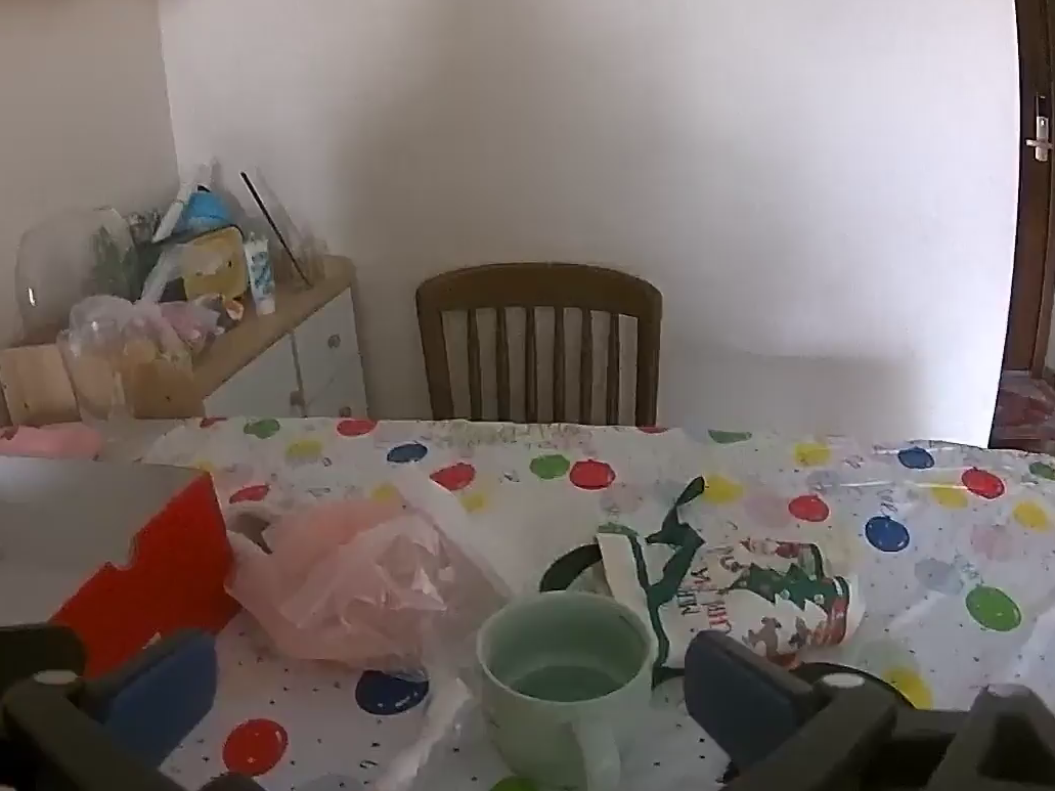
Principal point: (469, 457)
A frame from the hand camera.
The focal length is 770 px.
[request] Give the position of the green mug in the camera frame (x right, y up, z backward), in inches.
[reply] (2.2, -4.3, -15.4)
